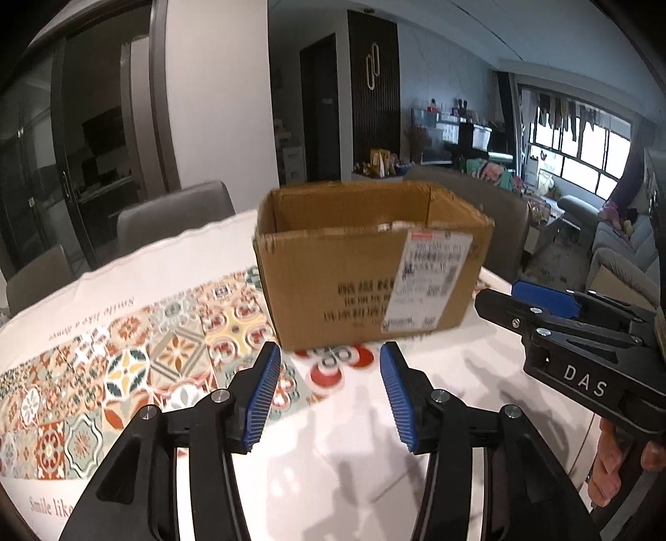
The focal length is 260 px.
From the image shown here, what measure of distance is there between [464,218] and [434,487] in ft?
0.936

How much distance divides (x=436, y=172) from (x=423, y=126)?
107.21 inches

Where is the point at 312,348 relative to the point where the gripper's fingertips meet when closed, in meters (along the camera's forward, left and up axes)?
(0.158, 0.020, -0.040)

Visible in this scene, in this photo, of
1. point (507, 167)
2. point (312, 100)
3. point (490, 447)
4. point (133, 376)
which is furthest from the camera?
point (507, 167)

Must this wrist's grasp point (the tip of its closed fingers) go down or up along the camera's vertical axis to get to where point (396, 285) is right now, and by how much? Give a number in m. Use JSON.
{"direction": "up", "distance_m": 0.033}

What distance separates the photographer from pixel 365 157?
8.274 ft

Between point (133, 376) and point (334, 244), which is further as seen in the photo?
point (133, 376)

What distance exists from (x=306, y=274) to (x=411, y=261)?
0.096m

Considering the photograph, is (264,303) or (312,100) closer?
(264,303)

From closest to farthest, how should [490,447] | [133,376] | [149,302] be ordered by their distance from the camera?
[490,447] < [133,376] < [149,302]

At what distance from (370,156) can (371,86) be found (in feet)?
2.653

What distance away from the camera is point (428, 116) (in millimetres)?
2497

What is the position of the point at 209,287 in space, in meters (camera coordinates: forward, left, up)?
(0.402, 0.205, -0.007)

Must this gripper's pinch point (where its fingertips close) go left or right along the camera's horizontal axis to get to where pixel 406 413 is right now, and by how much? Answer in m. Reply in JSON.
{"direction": "right", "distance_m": 0.027}

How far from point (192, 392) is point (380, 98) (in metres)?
2.945

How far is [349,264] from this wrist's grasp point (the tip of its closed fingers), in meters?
0.106

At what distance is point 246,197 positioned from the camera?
142.0 centimetres

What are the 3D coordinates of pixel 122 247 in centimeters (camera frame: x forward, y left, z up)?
(54.7, 58.9, 10.1)

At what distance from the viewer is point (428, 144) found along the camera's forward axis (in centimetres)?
271.4

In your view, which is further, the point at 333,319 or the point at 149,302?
the point at 149,302

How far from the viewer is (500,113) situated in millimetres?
3006

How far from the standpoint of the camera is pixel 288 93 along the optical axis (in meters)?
3.011

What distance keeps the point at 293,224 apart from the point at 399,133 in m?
2.870

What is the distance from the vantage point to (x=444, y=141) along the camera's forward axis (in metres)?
2.823

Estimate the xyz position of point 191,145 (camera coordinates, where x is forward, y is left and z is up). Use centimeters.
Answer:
(109.0, 74.6, 74.3)

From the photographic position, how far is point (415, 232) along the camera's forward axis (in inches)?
8.26

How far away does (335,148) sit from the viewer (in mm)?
2737
